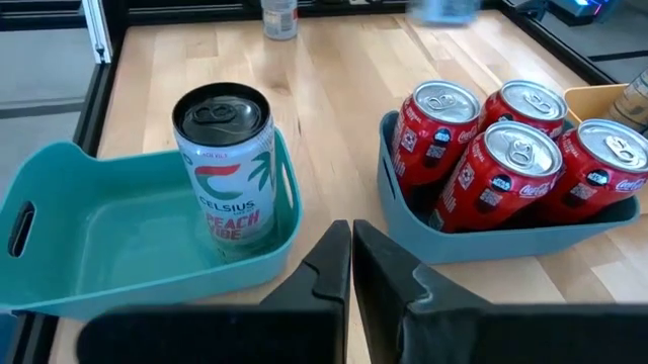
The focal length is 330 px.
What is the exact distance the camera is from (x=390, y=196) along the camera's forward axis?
0.30 metres

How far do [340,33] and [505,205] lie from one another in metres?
0.45

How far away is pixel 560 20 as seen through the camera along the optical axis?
2.73m

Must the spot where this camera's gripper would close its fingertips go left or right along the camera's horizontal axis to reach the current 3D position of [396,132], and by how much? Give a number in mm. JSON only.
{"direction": "right", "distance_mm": 55}

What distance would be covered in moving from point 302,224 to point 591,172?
243 millimetres

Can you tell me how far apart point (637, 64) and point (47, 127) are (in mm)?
3707

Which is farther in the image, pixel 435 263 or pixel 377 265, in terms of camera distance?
pixel 435 263

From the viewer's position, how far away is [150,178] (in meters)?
0.32

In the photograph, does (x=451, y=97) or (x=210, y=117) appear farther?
(x=451, y=97)

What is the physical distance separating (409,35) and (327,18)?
0.15m

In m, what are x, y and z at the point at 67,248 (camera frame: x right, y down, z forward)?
(-0.215, 0.057, 0.273)

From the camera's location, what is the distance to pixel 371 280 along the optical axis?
0.08 m

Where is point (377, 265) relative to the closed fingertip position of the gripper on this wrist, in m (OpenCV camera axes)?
(0.002, 0.001, -0.033)

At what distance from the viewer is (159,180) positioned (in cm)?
32.1

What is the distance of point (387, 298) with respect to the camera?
0.07m

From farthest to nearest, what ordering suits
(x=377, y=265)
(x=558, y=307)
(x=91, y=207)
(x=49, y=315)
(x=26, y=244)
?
(x=91, y=207) > (x=49, y=315) > (x=26, y=244) > (x=377, y=265) > (x=558, y=307)

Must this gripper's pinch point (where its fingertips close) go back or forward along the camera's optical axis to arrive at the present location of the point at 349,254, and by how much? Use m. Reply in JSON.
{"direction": "back", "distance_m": 0.029}

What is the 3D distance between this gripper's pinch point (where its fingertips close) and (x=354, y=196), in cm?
24.8

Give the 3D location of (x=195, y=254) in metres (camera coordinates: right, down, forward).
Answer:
(-0.116, 0.067, 0.298)

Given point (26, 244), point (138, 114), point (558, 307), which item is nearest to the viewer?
point (558, 307)

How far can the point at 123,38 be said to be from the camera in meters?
0.52

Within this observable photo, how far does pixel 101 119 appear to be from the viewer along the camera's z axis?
40.8 centimetres

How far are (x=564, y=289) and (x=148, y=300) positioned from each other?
1.190 feet

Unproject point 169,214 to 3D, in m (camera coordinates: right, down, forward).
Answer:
(-0.151, 0.033, 0.321)

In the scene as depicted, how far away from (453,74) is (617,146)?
1.019ft

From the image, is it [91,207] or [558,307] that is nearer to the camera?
[558,307]

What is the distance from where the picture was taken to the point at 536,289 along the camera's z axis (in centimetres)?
30.2
